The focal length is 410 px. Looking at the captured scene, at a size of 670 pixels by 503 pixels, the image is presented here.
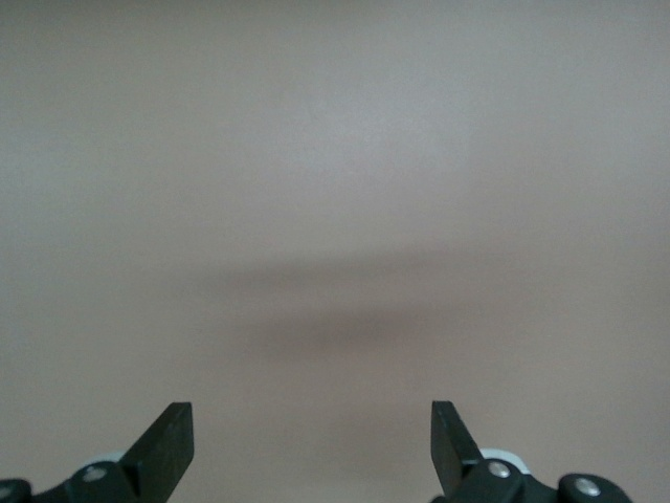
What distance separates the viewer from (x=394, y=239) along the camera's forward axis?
1.709 feet

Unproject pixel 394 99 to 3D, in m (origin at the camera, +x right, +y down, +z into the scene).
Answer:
(0.068, -0.192, 0.494)

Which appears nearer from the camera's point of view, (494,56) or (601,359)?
(494,56)

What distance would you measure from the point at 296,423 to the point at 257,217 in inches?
11.40

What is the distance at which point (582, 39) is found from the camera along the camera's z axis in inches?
18.89

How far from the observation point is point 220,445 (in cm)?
57.0

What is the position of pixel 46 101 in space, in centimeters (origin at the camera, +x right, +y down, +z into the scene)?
(-36.4, -19.3, 50.2)

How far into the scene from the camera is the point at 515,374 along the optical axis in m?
0.55

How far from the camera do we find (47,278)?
0.54 meters

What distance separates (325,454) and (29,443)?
422mm

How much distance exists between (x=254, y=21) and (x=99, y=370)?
19.71 inches

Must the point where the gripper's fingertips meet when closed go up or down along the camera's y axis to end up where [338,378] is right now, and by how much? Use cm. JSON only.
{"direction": "down", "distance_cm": 10.4}

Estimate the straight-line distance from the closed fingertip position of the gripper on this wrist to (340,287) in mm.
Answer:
368

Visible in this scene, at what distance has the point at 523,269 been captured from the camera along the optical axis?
1.719ft

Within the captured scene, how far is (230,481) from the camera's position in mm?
578

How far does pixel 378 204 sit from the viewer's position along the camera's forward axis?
51.4cm

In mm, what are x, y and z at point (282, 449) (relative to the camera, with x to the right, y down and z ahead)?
(-79, 272, 569)

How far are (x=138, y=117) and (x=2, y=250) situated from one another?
25.7 centimetres

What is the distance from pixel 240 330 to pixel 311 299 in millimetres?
106

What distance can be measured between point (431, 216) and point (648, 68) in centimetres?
30.9

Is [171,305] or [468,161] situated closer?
[468,161]

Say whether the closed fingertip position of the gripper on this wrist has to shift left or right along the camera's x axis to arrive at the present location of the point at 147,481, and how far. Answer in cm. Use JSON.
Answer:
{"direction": "left", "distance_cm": 4.5}

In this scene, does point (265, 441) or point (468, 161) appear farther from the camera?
point (265, 441)

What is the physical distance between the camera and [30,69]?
49.6 cm

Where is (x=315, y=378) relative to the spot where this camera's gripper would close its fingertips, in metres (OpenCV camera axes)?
(-0.020, 0.105, 0.388)
